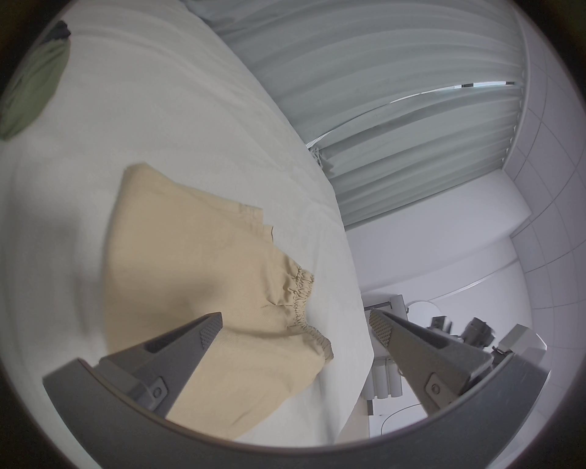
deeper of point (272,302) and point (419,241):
point (419,241)
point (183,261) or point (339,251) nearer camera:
point (183,261)
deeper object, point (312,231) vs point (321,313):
point (312,231)
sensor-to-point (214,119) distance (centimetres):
24.1
